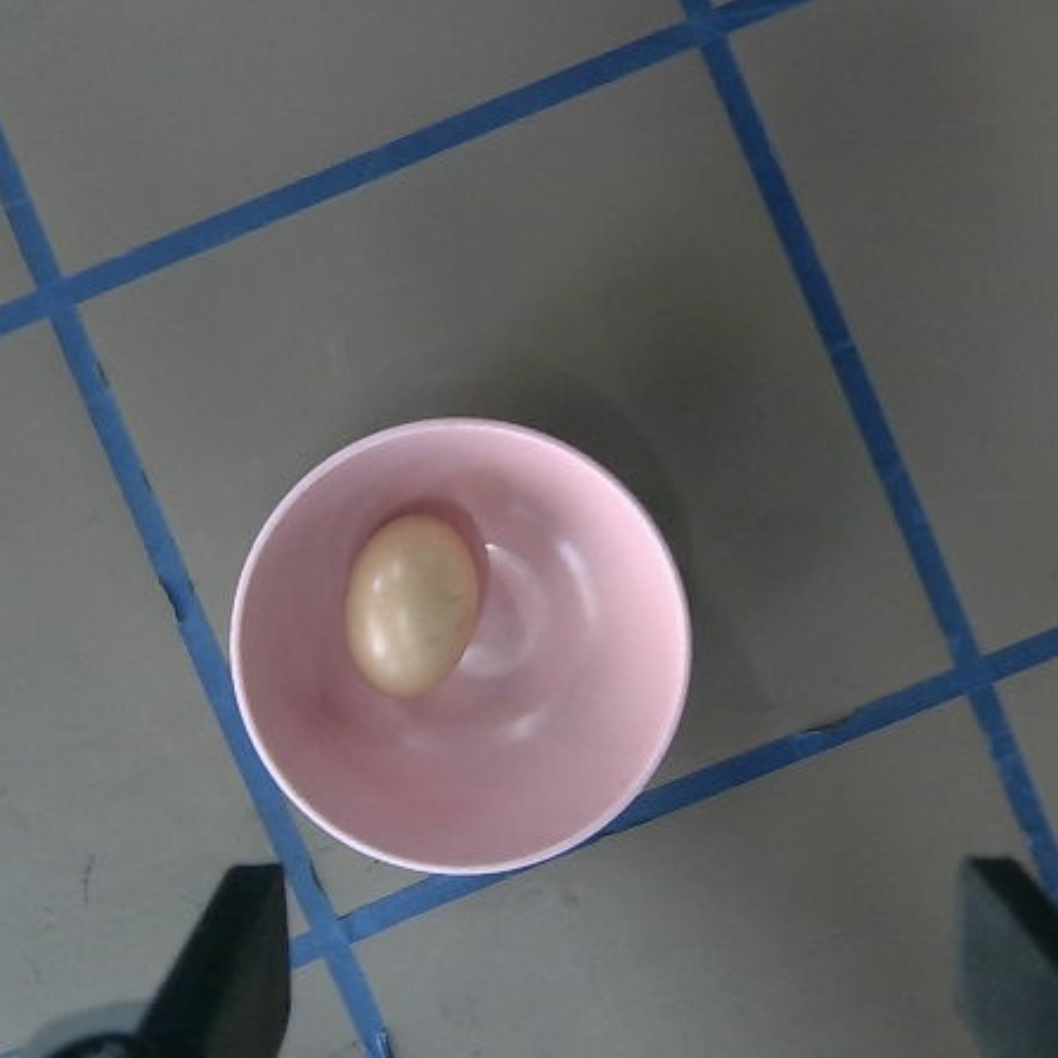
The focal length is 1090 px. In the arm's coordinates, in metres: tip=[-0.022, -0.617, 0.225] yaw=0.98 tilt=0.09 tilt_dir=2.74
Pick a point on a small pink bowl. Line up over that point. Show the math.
Small pink bowl: at (571, 739)
Spot straight below the gripper: (578, 659)
Gap right in the picture ~ -0.003 m
Gap up in the picture ~ -0.025 m
Picture right, in the arm's axes = (cos(yaw), sin(yaw)) = (cos(0.98), sin(0.98)) = (0.557, 0.830)
Picture up, in the arm's axes = (-sin(yaw), cos(yaw)) = (-0.830, 0.557)
Move = gap right * picture right + gap up * picture up = -0.003 * (0.557, 0.830) + (-0.025) * (-0.830, 0.557) = (0.019, -0.016) m
New position = tip + move = (-0.022, -0.617) + (0.019, -0.016) = (-0.003, -0.633) m
Length of the move = sqrt(0.019**2 + (-0.016)**2) = 0.025 m
Lined up before moving (within 0.02 m)? 0.025 >= 0.02, so no
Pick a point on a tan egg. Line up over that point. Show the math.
Tan egg: at (415, 602)
Spot straight below the gripper: (578, 659)
Gap right in the picture ~ -0.053 m
Gap up in the picture ~ 0.021 m
Picture right, in the arm's axes = (cos(yaw), sin(yaw)) = (cos(0.98), sin(0.98)) = (0.557, 0.830)
Picture up, in the arm's axes = (-sin(yaw), cos(yaw)) = (-0.830, 0.557)
Move = gap right * picture right + gap up * picture up = -0.053 * (0.557, 0.830) + 0.021 * (-0.830, 0.557) = (-0.047, -0.032) m
New position = tip + move = (-0.022, -0.617) + (-0.047, -0.032) = (-0.069, -0.649) m
Length of the move = sqrt((-0.047)**2 + (-0.032)**2) = 0.057 m
Lined up before moving (within 0.02 m)? 0.057 >= 0.02, so no
